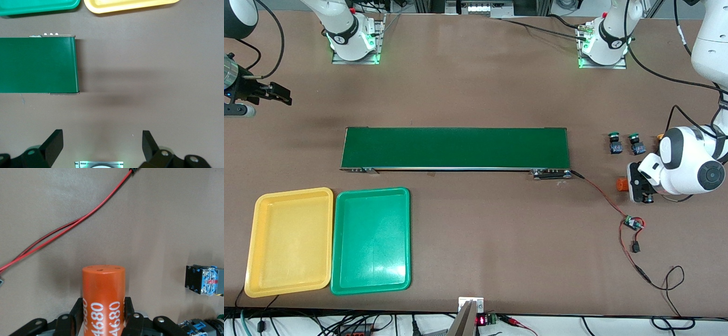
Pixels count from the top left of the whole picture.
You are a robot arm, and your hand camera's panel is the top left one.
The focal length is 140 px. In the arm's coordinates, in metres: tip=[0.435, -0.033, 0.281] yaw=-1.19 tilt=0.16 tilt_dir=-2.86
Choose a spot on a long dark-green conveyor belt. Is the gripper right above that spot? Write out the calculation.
Long dark-green conveyor belt: pixel (38, 64)
Where the gripper would land: (109, 78)
Offset right in the picture ≈ -0.186 m
Offset up in the picture ≈ 0.058 m
Picture right, in the arm's axes = (cos(yaw), sin(yaw)) = (cos(-1.19), sin(-1.19)) = (0.372, -0.928)
Picture up, in the arm's axes = (-sin(yaw), cos(yaw)) = (0.928, 0.372)
Move = offset right × picture right + offset up × picture up = -0.186 × (0.372, -0.928) + 0.058 × (0.928, 0.372) = (-0.015, 0.194) m
Goal = tip + move = (0.435, -0.033) + (-0.015, 0.194) = (0.420, 0.161) m
Length of the move = √((-0.015)² + 0.194²) = 0.195 m
Lined up (within 0.02 m)? 0.195 ≥ 0.02, so no
